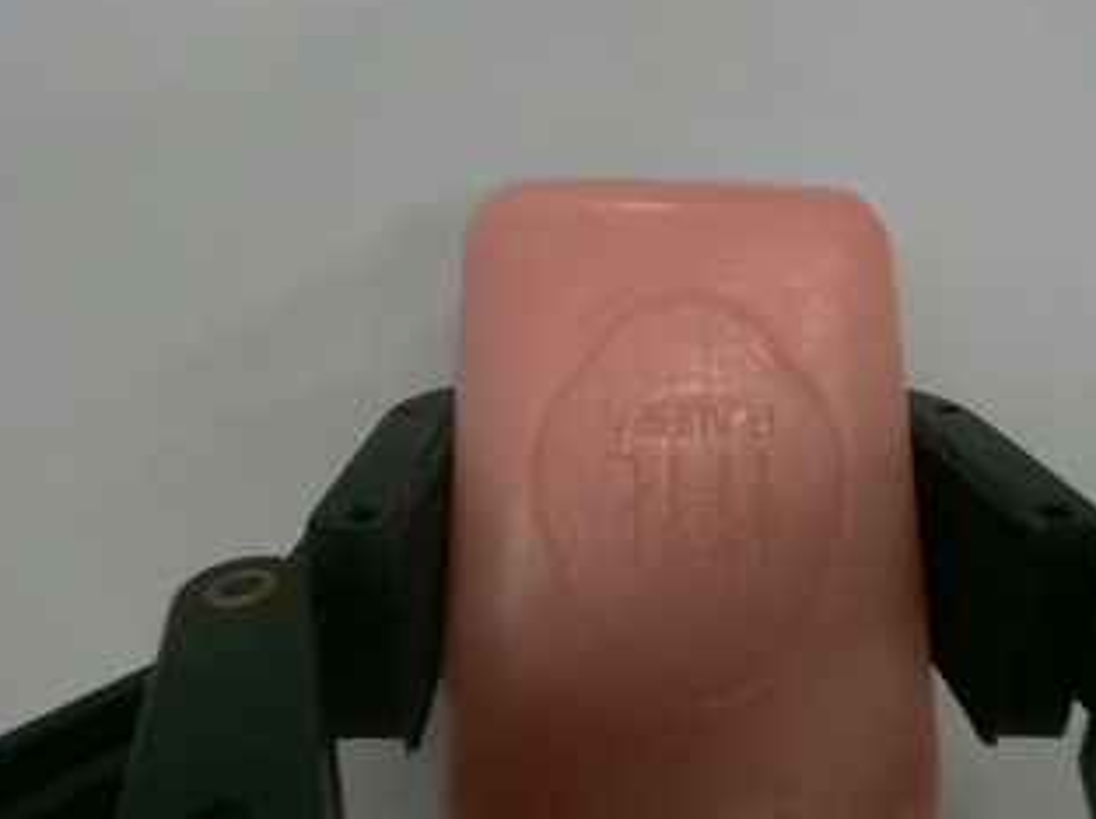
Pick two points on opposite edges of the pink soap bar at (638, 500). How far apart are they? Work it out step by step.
True size ~ 4.8 cm
Edge pixels: (456, 500), (912, 500)
Apparent size = 912 - 456 = 456 px
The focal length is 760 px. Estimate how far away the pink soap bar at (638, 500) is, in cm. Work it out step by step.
Depth = focal length * true size / apparent size = 760 * 4.8 / 456 = 8.0 cm
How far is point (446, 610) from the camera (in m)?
0.080
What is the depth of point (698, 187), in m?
0.086
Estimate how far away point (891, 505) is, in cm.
8.0
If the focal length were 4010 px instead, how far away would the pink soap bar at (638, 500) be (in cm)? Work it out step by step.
Depth = focal length * true size / apparent size = 4010 * 4.8 / 456 = 42.2 cm
